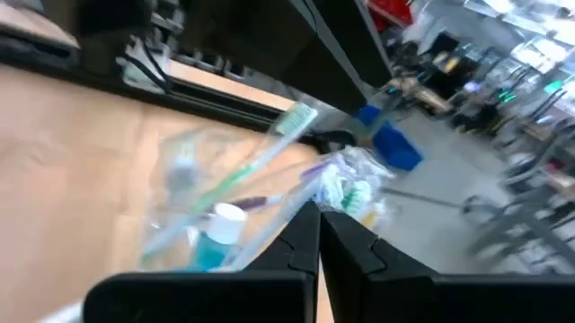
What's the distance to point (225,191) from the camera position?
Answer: approx. 0.348 m
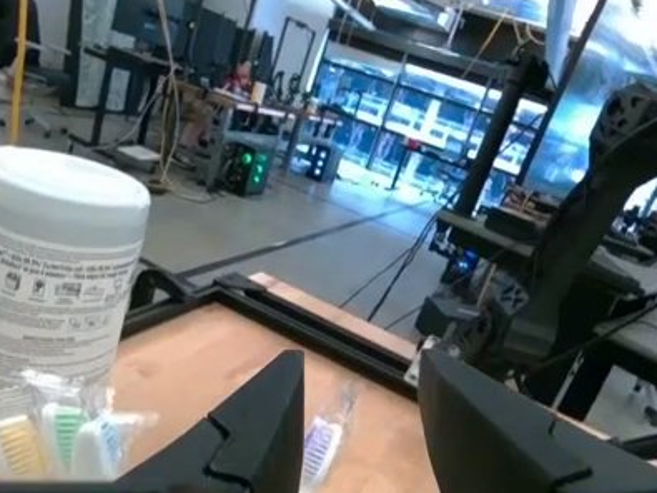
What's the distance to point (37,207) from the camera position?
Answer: approx. 0.302 m
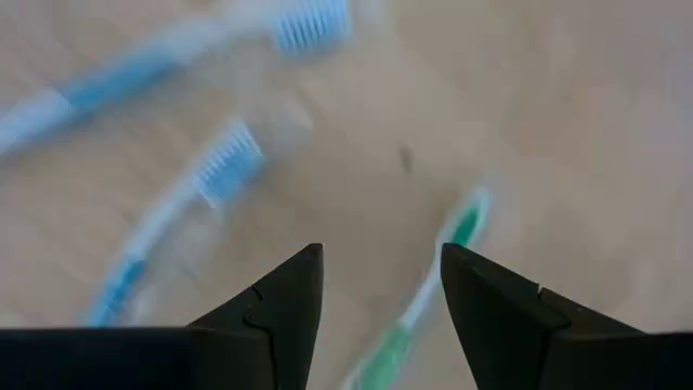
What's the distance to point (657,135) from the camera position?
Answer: approx. 0.156 m
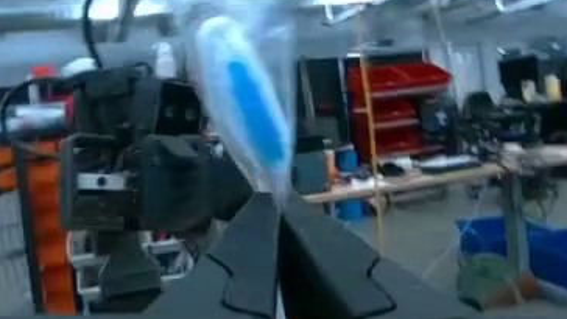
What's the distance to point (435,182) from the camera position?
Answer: approx. 2.474 m
